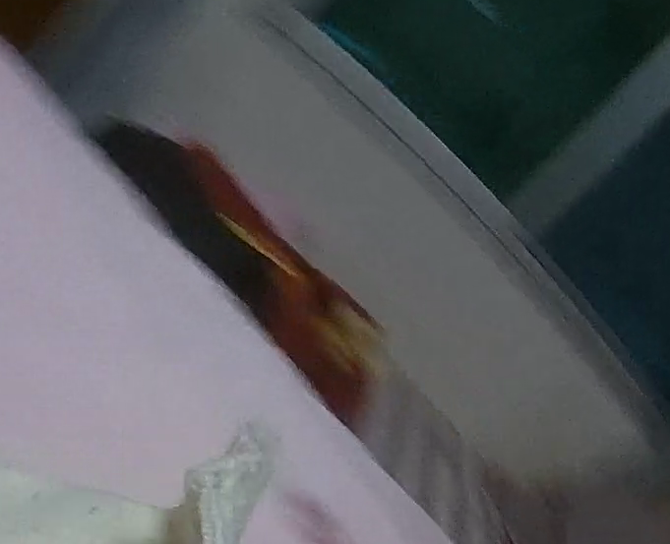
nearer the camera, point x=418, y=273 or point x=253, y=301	Point x=253, y=301
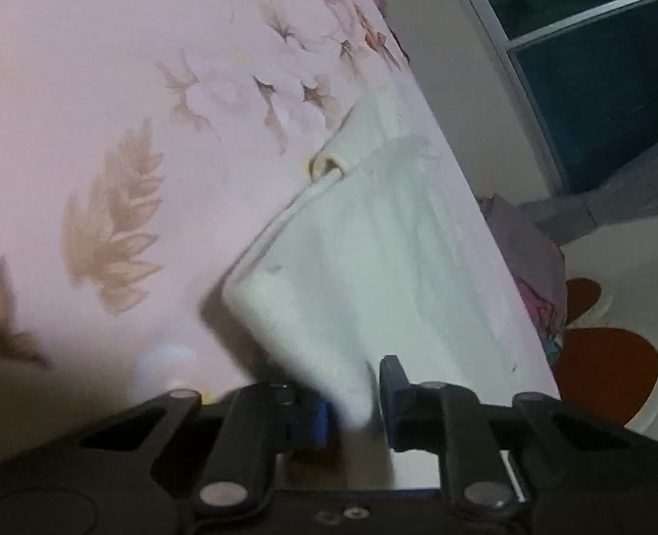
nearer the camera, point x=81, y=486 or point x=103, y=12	Point x=81, y=486
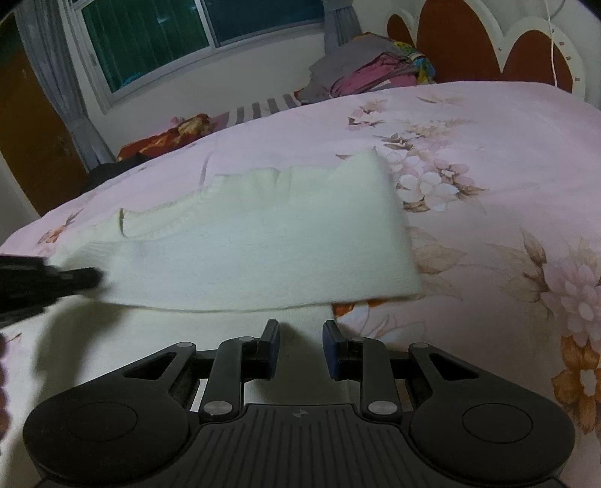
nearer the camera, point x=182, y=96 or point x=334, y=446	Point x=334, y=446
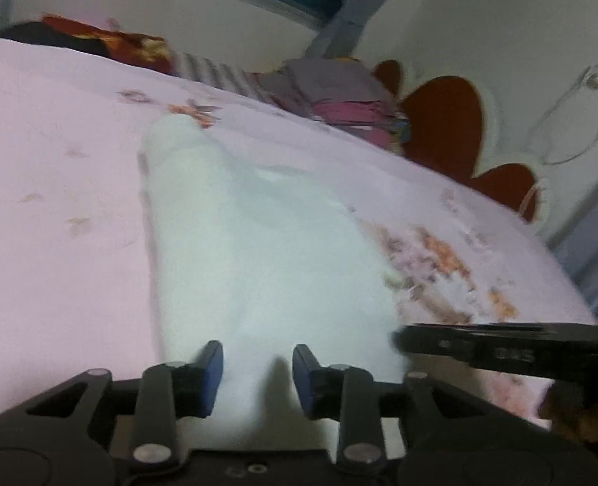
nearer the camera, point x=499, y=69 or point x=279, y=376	Point x=279, y=376
